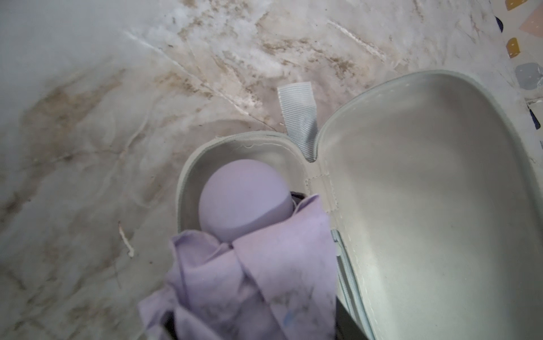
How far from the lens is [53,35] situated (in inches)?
4.16

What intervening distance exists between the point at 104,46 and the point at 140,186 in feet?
0.266

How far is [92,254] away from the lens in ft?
0.324

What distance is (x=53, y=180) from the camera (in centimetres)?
9.8

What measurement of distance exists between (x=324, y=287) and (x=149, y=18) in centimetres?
17.2

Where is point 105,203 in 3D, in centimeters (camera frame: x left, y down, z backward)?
(8.8, 1.4, -10.3)

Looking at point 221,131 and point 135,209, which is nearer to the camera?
point 135,209

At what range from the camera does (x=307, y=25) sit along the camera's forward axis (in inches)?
6.42

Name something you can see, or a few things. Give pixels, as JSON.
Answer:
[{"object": "lilac umbrella", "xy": [252, 265]}, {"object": "open lilac sleeve", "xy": [294, 261]}]

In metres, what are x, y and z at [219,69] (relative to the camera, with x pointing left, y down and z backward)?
(0.034, -0.070, -0.133)

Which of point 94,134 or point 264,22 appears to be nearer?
point 94,134

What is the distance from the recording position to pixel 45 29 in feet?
0.344

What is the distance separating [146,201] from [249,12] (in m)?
0.147

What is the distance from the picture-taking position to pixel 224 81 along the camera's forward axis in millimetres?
133

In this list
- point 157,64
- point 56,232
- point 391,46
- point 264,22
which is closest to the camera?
point 56,232

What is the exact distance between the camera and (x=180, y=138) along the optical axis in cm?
11.9

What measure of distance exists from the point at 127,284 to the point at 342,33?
240mm

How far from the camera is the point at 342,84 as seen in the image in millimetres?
167
